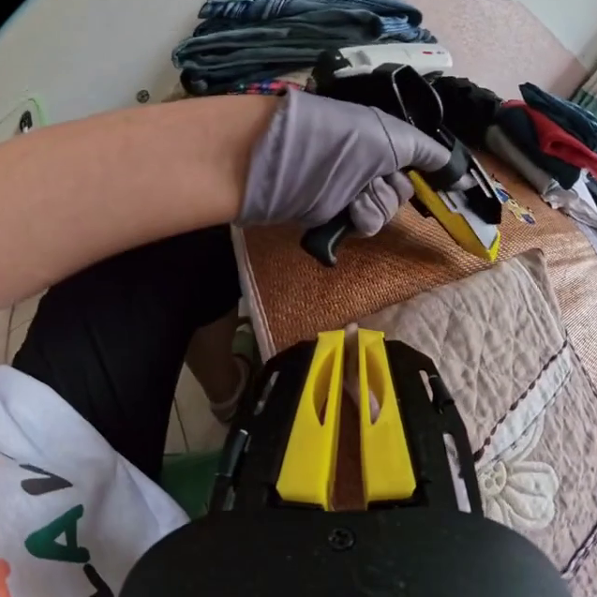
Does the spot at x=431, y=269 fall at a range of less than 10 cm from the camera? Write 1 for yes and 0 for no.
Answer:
0
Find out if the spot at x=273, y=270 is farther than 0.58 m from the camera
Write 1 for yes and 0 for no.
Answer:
0
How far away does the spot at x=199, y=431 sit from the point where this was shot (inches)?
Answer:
About 25.2 in
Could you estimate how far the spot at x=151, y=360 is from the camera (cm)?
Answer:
About 27.7 cm
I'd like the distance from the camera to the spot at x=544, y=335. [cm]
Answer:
About 20.8 cm
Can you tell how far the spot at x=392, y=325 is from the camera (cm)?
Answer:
About 21.3 cm
